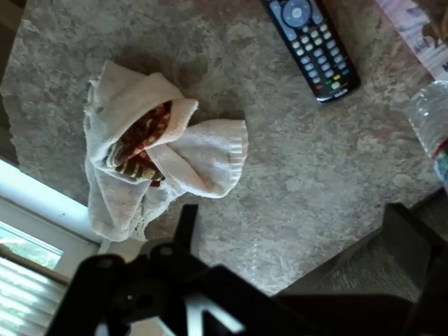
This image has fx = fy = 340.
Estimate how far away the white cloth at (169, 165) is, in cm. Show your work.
Physical size: about 18.3 cm
Edge pixels: (86, 144), (237, 182)
Apparent size = sqrt((237 - 86)^2 + (182 - 144)^2) = 156 px
Depth = focal length * physical size / apparent size = 340 * 18.3 / 156 = 39.9 cm
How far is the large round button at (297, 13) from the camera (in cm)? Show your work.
Physical size: about 2.6 cm
Edge pixels: (282, 13), (311, 13)
Apparent size = 311 - 282 = 29 px
Depth = focal length * physical size / apparent size = 340 * 2.6 / 29 = 30.5 cm
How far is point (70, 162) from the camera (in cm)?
49.2
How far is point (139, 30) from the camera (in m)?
0.37
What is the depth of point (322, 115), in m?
0.41
